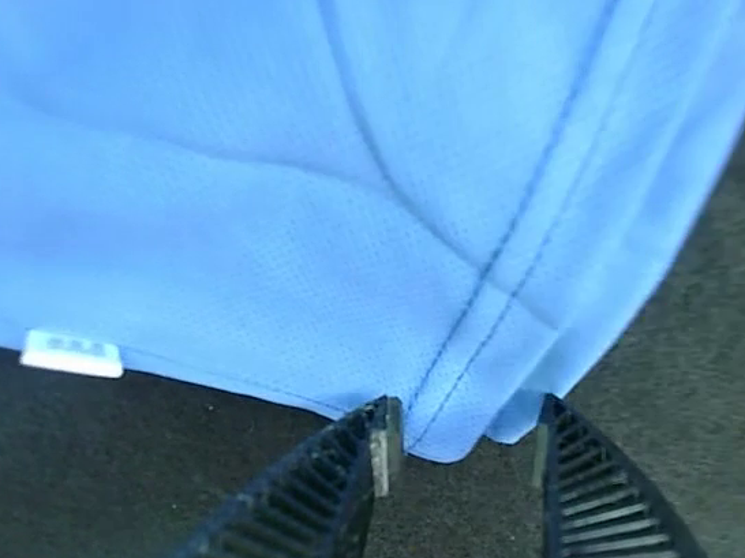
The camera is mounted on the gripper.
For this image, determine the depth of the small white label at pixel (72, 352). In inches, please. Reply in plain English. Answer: About 5.2 inches.
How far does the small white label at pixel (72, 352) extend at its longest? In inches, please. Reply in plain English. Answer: close to 0.8 inches
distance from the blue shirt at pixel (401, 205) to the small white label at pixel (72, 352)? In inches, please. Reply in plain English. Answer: Roughly 3.0 inches.
